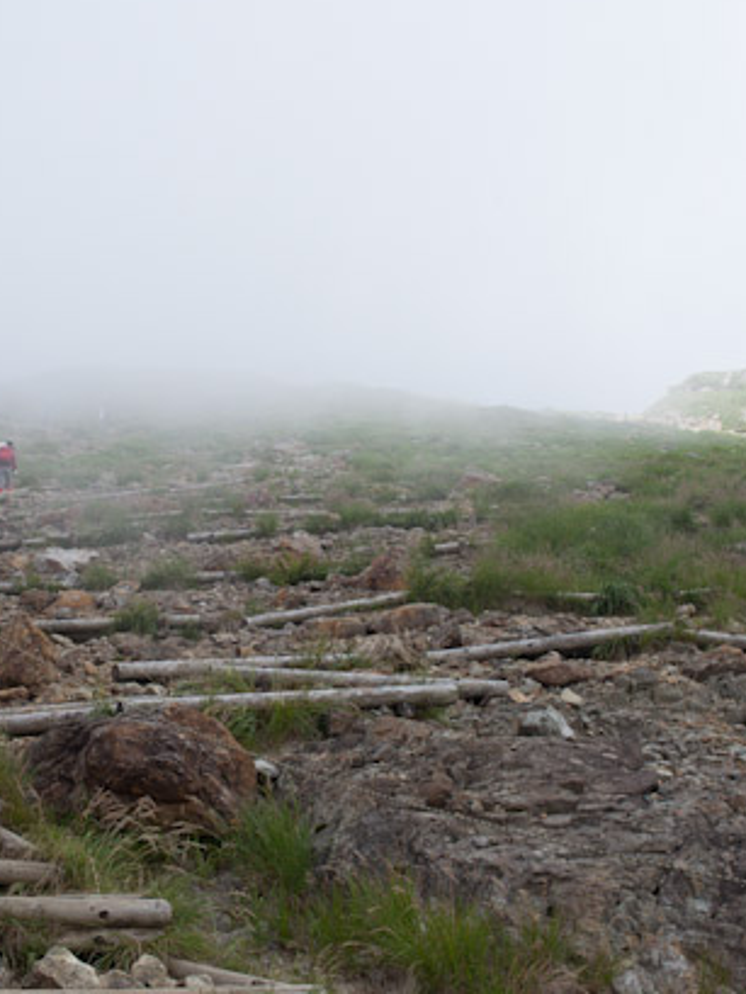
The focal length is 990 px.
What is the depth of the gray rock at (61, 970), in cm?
463.3
